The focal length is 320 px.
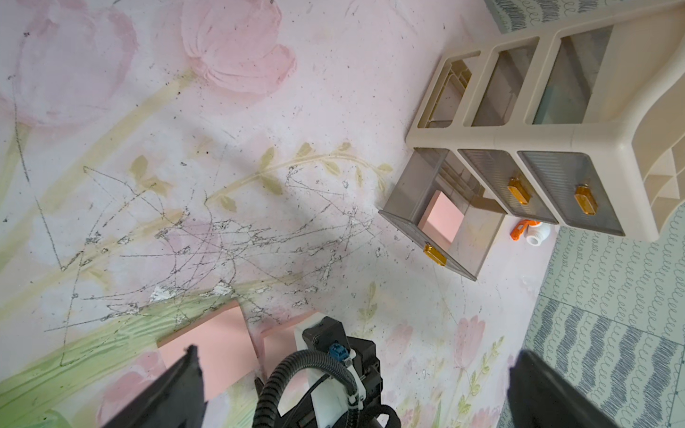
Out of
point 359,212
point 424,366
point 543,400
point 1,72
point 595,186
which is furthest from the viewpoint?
point 424,366

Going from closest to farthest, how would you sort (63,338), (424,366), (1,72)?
(1,72), (63,338), (424,366)

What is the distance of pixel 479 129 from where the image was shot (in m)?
0.358

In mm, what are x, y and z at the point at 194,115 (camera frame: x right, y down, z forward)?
(-136, -86, 296)

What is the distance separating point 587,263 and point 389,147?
72.6 centimetres

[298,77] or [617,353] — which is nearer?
[298,77]

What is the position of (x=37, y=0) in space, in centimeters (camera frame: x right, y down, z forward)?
(-21.7, -14.3, 22.8)

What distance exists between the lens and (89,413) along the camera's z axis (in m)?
0.293

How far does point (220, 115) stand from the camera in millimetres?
309

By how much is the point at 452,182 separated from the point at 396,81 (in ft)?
0.598

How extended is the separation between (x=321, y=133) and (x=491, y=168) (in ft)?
0.705

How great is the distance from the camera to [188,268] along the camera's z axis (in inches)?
12.49

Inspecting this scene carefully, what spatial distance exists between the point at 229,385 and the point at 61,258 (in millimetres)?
198

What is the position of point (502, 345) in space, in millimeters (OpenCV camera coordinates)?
(365, 277, 723)

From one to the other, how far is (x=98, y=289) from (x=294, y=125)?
0.737 ft

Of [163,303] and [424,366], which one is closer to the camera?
[163,303]

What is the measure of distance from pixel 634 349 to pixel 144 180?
3.175ft

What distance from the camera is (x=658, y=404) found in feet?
2.092

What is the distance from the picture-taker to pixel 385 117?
1.395 feet

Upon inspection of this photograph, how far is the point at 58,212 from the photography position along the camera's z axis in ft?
0.844

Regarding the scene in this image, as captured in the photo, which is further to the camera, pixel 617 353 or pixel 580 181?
pixel 617 353

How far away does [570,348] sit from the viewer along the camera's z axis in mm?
776

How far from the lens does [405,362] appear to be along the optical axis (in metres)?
0.527
